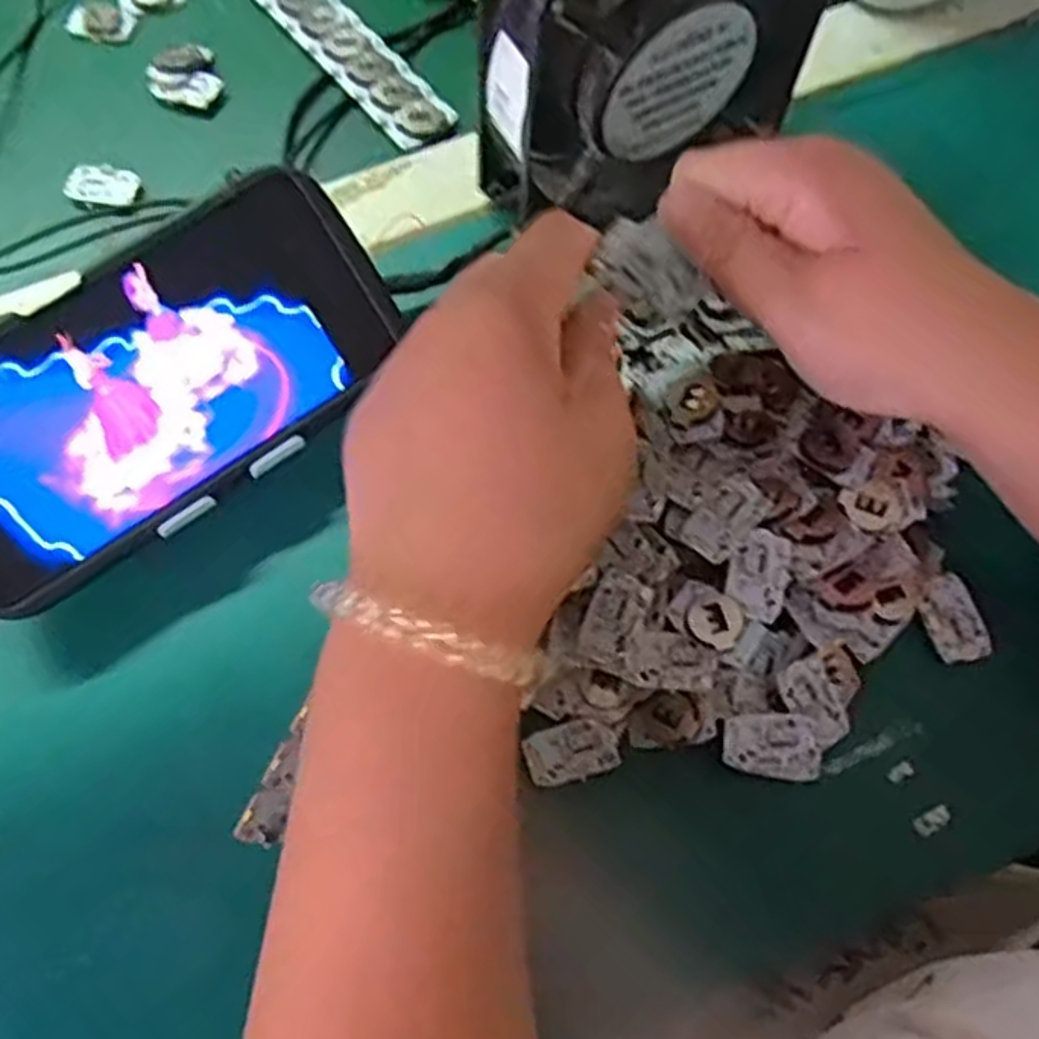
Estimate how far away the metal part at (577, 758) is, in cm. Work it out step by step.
Endpoints: (524, 763), (620, 739)
Real span ≈ 3.2 cm
Span in the image = sqrt((620 - 524)^2 + (763 - 739)^2) = 99 px
Focal length ≈ 960 px
Depth = focal length * real span / span in the image = 960 * 3.2 / 99 = 31.0 cm
